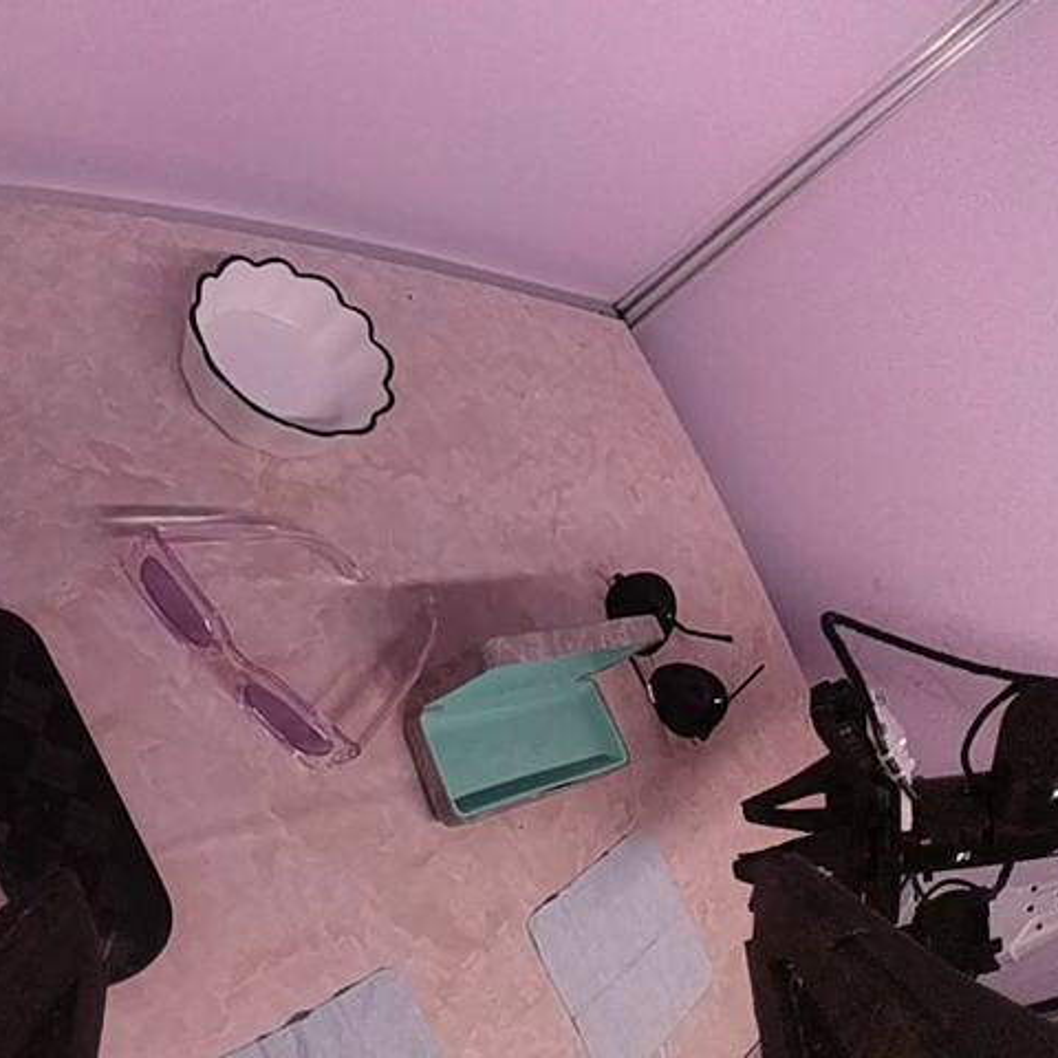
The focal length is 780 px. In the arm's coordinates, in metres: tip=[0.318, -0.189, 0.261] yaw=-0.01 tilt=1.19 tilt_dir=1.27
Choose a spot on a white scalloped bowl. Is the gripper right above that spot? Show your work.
White scalloped bowl: at (287, 369)
Where the gripper would land: (62, 963)
Gap right in the image ≈ 0.067 m
Gap up in the image ≈ 0.365 m
Image right, in the arm's axes = (cos(yaw), sin(yaw)) = (cos(-0.01), sin(-0.01)) = (1.000, -0.010)
Image up, in the arm's axes = (-sin(yaw), cos(yaw)) = (0.010, 1.000)
Move = gap right × image right + gap up × image up = 0.067 × (1.000, -0.010) + 0.365 × (0.010, 1.000) = (0.071, 0.364) m
Target = tip + move = (0.318, -0.189) + (0.071, 0.364) = (0.389, 0.175) m
Distance to move = √(0.071² + 0.364²) = 0.371 m
Lined up (within 0.02 m)? 0.371 ≥ 0.02, so no
